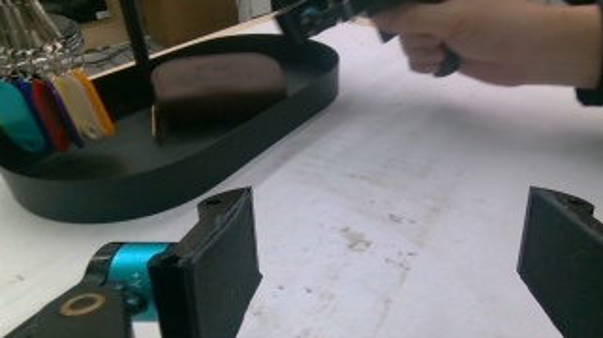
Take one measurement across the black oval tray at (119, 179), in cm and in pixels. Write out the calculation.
Physical size ≈ 24.7 cm
Edges: (9, 188), (336, 69)
Size in the image = √((336 − 9)² + (188 − 69)²) = 348 px
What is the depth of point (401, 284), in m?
0.21
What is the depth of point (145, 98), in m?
0.36
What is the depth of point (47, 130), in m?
0.26
